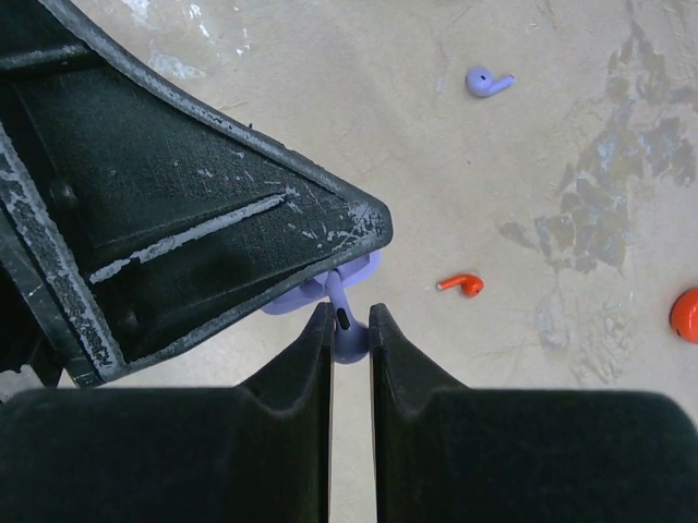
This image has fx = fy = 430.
Of the point at (380,373) and the point at (374,191), the one sitting further away is the point at (374,191).
The camera sees the point at (60,51) at a depth of 2.9 in.
The point at (380,373) and the point at (637,317) sit about 13.9 in from each other.
The point at (113,250) has a depth from the camera of 3.6 in.
